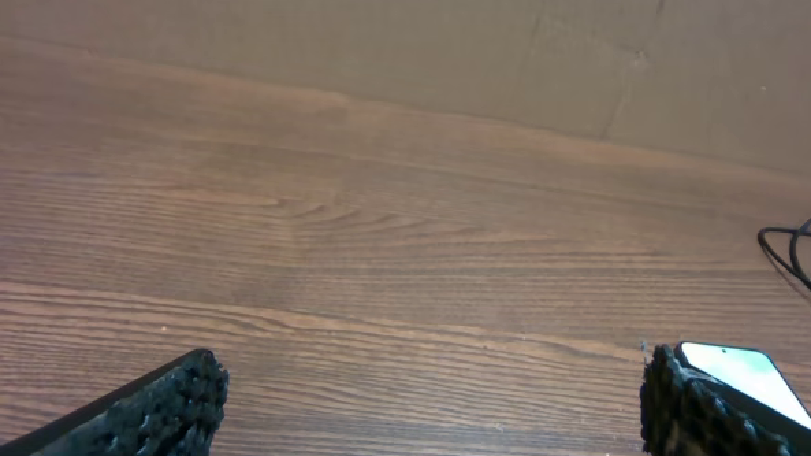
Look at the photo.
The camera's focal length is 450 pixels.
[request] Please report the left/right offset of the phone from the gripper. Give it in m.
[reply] right by 0.224 metres
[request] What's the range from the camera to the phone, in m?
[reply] roughly 0.323 metres
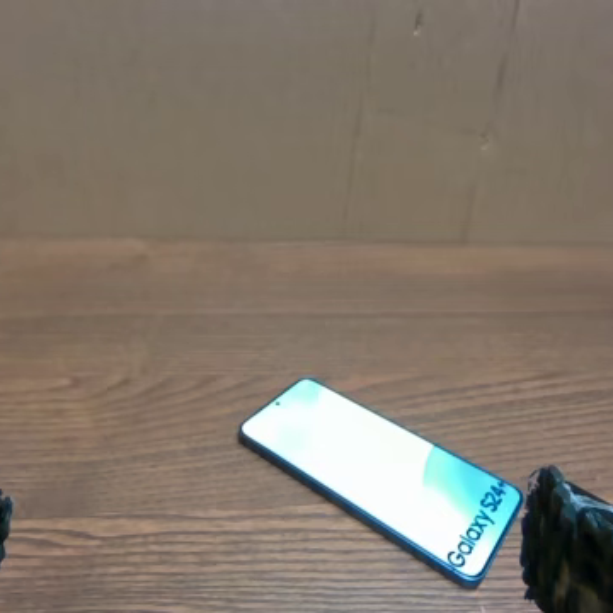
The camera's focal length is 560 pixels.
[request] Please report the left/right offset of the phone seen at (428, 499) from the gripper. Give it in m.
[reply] right by 0.087 metres
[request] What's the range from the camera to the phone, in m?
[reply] roughly 0.306 metres
